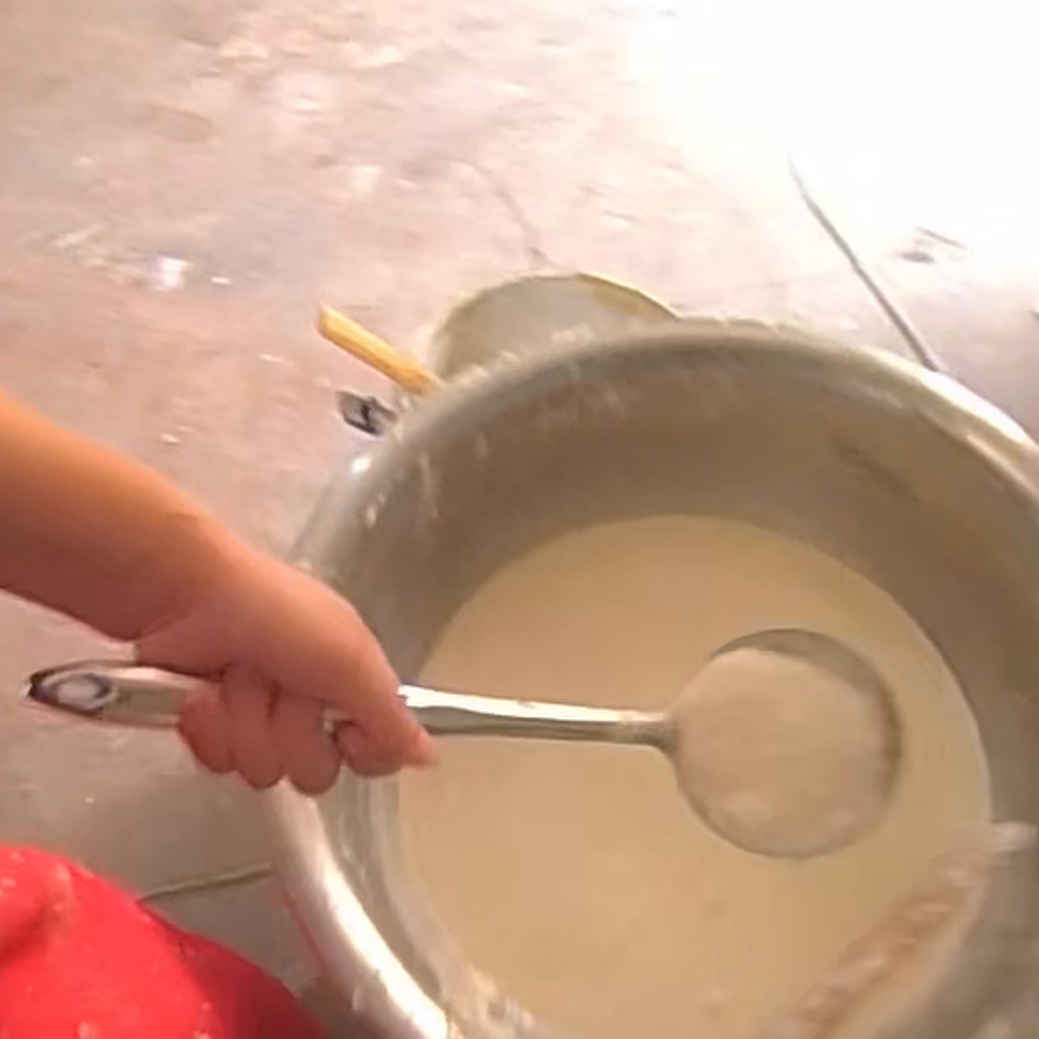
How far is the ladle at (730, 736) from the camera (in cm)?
46.7
